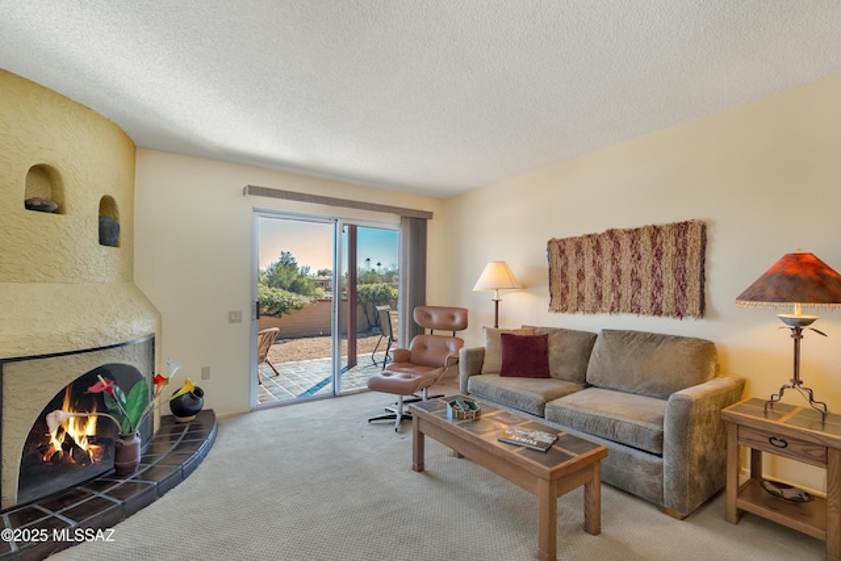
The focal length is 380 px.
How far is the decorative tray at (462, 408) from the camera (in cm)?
243.9
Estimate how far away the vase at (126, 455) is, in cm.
235.0
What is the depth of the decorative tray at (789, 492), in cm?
207.0
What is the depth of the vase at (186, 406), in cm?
317.6
